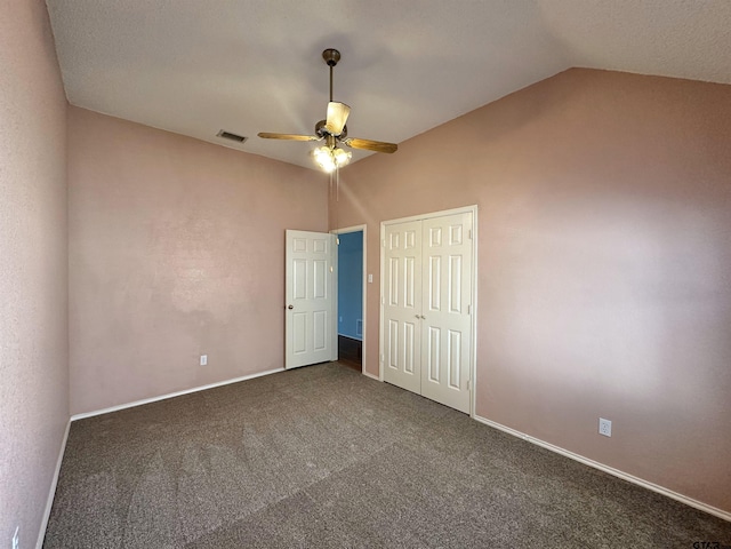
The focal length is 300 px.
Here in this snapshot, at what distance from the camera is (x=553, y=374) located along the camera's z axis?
250 cm

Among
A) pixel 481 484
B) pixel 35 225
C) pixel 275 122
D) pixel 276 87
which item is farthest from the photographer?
pixel 275 122

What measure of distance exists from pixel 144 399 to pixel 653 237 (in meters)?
4.80

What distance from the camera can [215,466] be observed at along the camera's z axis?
7.39 feet

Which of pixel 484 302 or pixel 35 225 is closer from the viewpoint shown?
pixel 35 225

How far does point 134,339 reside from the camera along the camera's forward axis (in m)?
3.26

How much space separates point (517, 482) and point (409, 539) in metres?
0.93

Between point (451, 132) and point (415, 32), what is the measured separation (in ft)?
4.49

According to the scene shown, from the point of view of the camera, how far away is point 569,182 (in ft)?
7.90

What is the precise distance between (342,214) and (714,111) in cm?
374

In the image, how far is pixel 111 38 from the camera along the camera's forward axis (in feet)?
6.79

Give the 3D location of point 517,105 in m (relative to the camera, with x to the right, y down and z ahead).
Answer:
(1.36, -1.50, 2.71)

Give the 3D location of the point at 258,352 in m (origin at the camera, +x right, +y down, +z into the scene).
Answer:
(-1.46, 1.07, 4.15)

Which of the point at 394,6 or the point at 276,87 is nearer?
the point at 394,6

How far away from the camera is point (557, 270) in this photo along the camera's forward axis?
2.48 meters

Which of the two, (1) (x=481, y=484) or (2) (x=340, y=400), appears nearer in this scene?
(1) (x=481, y=484)

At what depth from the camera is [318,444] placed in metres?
2.54

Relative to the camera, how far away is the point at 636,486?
207cm

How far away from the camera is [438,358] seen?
3.38 m

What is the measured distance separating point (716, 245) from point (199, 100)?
159 inches

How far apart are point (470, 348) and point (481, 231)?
3.85 feet

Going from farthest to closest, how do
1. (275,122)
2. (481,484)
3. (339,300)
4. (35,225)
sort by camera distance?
(339,300), (275,122), (481,484), (35,225)

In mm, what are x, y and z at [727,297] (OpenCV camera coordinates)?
(2130, 138, 1789)
